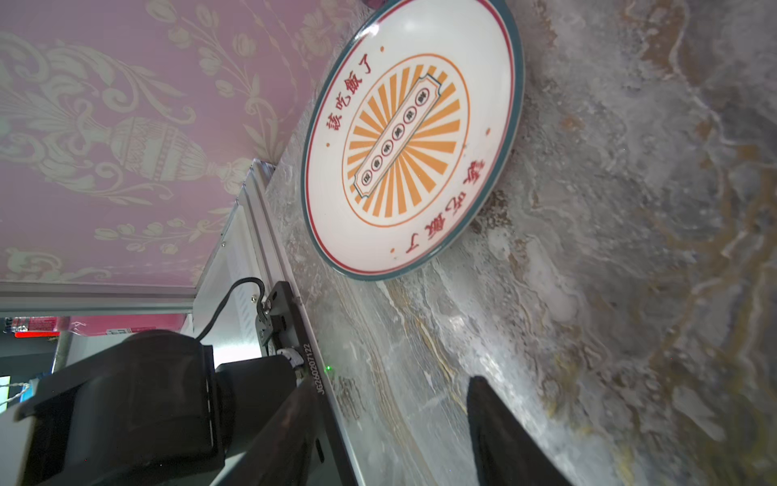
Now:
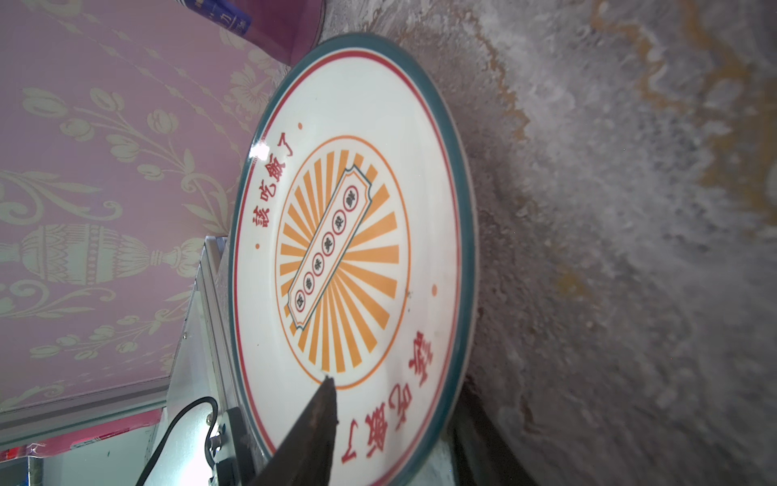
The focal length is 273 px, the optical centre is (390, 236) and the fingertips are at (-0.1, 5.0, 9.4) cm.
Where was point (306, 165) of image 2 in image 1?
[381, 80]
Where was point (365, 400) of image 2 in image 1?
[424, 219]
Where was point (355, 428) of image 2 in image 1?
[416, 236]
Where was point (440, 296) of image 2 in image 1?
[492, 133]
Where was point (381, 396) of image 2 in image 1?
[439, 210]
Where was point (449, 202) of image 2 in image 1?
[507, 71]
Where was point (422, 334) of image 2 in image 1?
[475, 161]
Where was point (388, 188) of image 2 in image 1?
[455, 84]
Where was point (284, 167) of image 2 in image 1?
[360, 83]
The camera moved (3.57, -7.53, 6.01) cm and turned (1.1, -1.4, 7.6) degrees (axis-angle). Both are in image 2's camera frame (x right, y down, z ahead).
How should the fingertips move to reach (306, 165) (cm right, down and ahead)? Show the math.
Match in image 1: (381, 80)
Lens distortion: small, but non-square pixels can throw off triangulation
Depth by eye ≈ 17.2 cm
Right of the camera ≈ -5.3 cm
Down from the camera ≈ -4.2 cm
From the fingertips = (right, down, depth) - fingertips = (-5.3, -4.2, 17.2) - (-0.1, 5.0, 9.4) = (-5.2, -9.2, 7.8) cm
Is that point where the fingertips would close? no
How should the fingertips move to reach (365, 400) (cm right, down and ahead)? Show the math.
Match in image 1: (424, 219)
Lens distortion: small
Corrected for the turn = (424, 219) rotated by (-1.1, 1.4, -7.6) degrees = (429, 219)
Shift in y = 219 - 400 = -181 px
Pixels from centre = 219 - 236 = -17 px
Depth = (focal length × move down - pixels from centre × move ahead) / shift = (273 × (-7.53) - (-17) × 6.01) / (-181) = (-2055.69 - (-102.17)) / (-181) = -1953.52 / (-181) = 10.8 cm
Right of the camera ≈ -1.0 cm
Down from the camera ≈ 6.1 cm
From the fingertips = (right, down, depth) - fingertips = (-1.0, 6.1, 10.8) - (-0.1, 5.0, 9.4) = (-0.9, 1.1, 1.4) cm
Is that point where the fingertips would close? maybe
